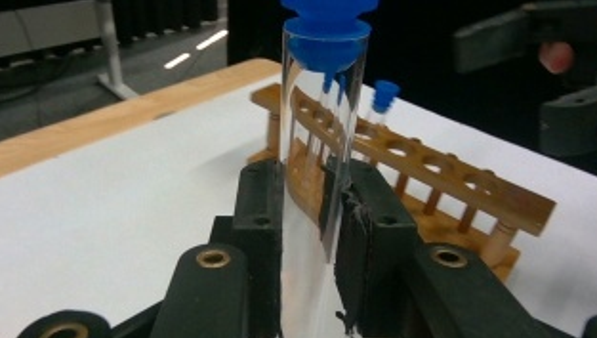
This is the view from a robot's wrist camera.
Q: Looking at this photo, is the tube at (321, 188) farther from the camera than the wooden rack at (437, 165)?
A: No.
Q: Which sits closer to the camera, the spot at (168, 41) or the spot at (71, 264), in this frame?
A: spot at (71, 264)
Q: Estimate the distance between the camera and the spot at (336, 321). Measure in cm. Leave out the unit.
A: 28.4
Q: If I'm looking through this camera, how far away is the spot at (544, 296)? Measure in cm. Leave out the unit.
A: 32.6
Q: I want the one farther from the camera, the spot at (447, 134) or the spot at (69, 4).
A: spot at (69, 4)
